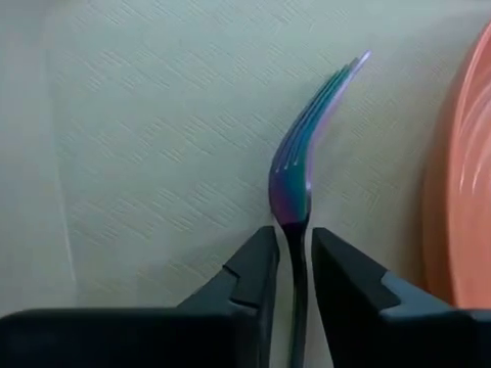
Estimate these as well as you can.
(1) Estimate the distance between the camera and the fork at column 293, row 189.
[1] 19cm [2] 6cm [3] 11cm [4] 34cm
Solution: [3] 11cm
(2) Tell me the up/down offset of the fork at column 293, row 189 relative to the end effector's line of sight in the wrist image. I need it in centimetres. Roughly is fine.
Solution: 2cm up.
